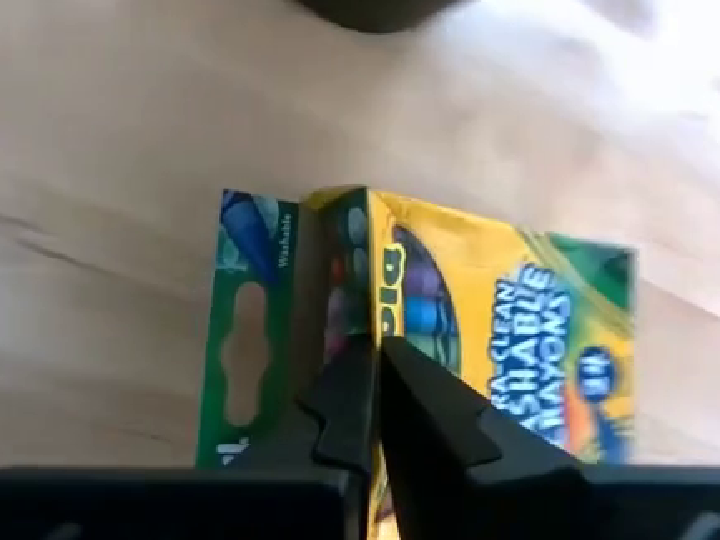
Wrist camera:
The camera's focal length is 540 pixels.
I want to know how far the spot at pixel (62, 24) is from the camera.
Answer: The spot at pixel (62, 24) lies at roughly 135 millimetres from the camera.
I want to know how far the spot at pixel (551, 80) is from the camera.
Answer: The spot at pixel (551, 80) lies at roughly 198 millimetres from the camera.
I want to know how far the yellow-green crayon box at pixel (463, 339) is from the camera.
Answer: The yellow-green crayon box at pixel (463, 339) lies at roughly 143 millimetres from the camera.
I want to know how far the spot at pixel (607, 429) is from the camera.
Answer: The spot at pixel (607, 429) lies at roughly 163 millimetres from the camera.
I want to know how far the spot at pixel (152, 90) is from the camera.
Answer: The spot at pixel (152, 90) lies at roughly 143 millimetres from the camera.
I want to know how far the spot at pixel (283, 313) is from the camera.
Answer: The spot at pixel (283, 313) lies at roughly 135 millimetres from the camera.
